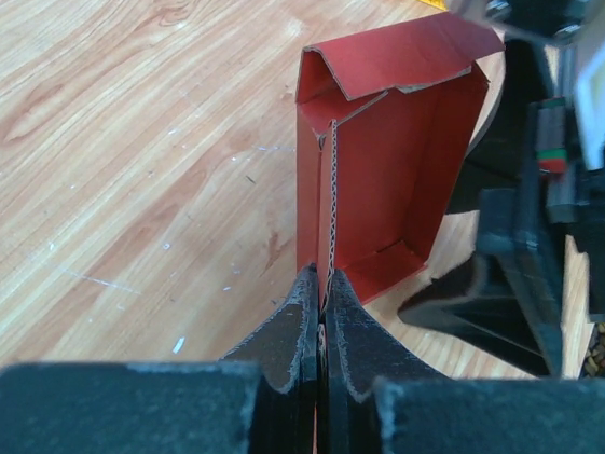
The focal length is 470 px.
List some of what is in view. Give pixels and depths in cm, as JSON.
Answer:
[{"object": "box", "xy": [381, 166], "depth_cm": 21.9}]

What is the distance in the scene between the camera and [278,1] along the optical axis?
355 millimetres

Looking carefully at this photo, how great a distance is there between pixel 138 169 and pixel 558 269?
0.223 meters

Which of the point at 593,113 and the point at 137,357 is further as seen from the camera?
the point at 137,357

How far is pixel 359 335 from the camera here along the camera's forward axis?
0.297ft

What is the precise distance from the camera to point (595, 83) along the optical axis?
0.138 metres

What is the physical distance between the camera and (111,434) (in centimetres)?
3.2

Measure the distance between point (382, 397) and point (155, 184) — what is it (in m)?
0.257

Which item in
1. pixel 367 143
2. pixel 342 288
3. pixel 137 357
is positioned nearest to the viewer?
pixel 342 288

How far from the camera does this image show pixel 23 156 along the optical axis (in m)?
0.262

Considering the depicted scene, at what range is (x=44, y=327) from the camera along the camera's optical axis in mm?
231

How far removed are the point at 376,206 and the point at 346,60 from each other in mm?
107

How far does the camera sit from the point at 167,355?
0.238m

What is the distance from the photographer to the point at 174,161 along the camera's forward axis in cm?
28.1

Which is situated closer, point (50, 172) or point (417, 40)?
point (417, 40)

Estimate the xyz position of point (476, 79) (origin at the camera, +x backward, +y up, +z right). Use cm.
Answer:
(-18.1, 5.9, 6.9)

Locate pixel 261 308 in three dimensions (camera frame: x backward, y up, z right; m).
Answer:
(-0.258, -0.045, -0.022)

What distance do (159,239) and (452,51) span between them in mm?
179
